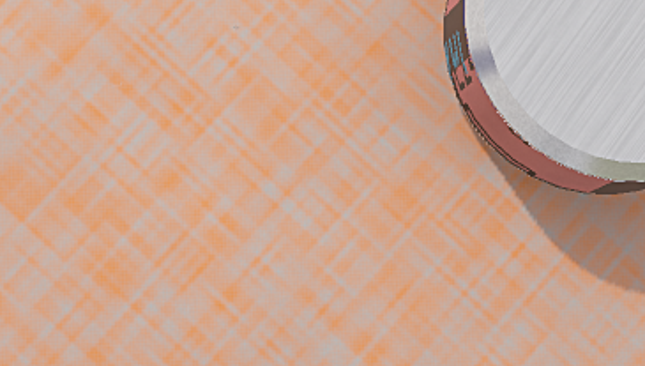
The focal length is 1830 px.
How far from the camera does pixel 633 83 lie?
1.530 ft

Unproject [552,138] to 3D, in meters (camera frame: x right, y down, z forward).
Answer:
(0.057, -0.011, 0.462)

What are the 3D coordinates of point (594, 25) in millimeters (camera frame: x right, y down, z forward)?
(69, -40, 467)

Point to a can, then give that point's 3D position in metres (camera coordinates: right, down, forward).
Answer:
(615, 25), at (0.074, -0.040, 0.468)

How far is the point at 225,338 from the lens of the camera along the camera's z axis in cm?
47.8

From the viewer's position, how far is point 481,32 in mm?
464

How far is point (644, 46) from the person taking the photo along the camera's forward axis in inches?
18.42

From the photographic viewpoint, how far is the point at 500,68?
462 millimetres

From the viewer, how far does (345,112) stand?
19.32 inches

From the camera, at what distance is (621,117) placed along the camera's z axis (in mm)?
465

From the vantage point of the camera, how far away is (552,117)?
462 millimetres
